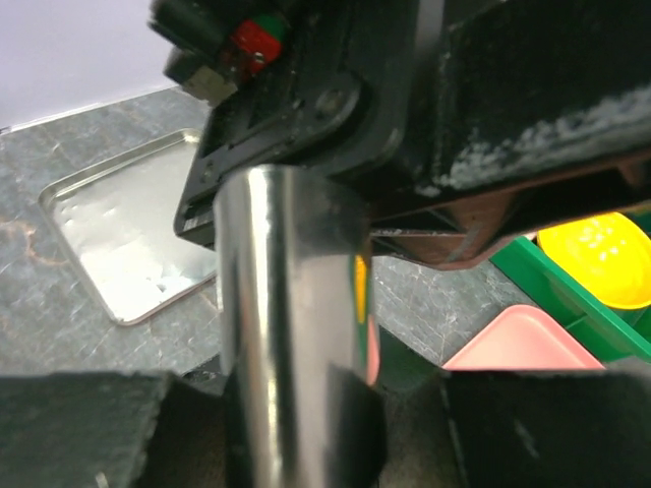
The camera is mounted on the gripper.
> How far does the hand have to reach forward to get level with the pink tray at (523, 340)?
9.3 cm.
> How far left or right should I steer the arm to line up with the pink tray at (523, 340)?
19.3 cm right.
